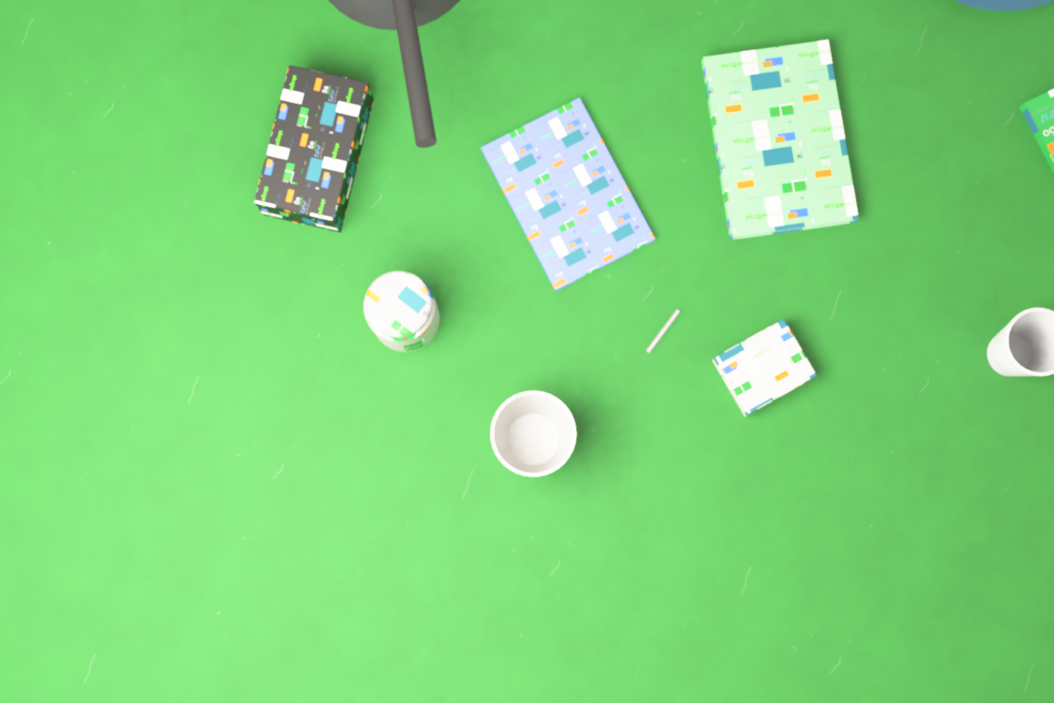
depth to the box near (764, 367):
1.77 m.
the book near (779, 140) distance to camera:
1.81 m.
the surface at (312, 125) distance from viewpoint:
1.76 m.
